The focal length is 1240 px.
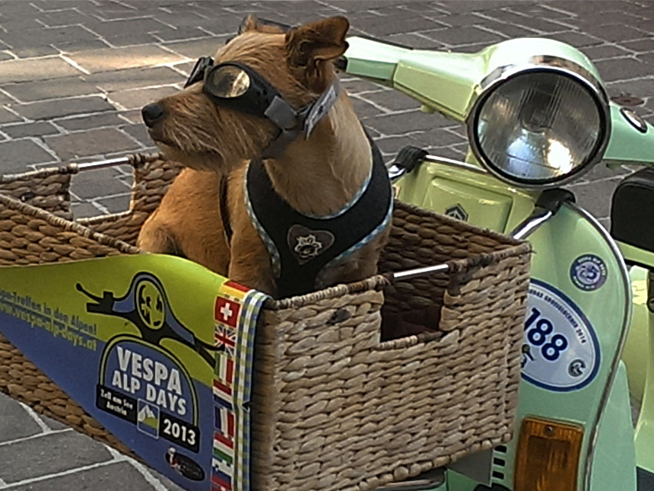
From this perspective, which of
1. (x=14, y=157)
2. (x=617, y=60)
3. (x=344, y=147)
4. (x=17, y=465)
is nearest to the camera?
(x=344, y=147)

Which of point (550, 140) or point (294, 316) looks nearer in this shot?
point (294, 316)

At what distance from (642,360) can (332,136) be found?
121 cm

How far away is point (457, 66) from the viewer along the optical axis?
6.29ft

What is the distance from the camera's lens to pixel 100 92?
17.6 feet

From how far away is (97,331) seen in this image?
1.56 metres

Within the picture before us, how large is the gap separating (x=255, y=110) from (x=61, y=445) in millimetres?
1750

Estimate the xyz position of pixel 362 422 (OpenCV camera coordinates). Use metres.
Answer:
(0.04, 0.22, 1.52)

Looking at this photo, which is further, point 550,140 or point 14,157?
point 14,157

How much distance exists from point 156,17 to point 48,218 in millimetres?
5200

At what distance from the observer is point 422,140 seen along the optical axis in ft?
16.4

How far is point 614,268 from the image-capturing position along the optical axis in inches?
74.2

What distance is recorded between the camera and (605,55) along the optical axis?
249 inches

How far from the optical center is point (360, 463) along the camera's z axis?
1552 millimetres

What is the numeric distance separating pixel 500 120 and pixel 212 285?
599 millimetres

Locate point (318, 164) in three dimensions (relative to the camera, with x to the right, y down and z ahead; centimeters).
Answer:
(-1, -11, 169)

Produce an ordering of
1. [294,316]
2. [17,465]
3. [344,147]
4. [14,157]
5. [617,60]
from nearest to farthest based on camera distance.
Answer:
[294,316] < [344,147] < [17,465] < [14,157] < [617,60]

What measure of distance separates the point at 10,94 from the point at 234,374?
4160mm

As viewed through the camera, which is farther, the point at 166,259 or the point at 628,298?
the point at 628,298

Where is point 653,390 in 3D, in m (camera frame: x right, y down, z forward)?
(0.67, 0.30, 2.56)

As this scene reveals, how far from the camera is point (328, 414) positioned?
1.47 metres

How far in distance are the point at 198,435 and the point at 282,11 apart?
5661mm

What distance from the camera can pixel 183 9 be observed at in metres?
6.88
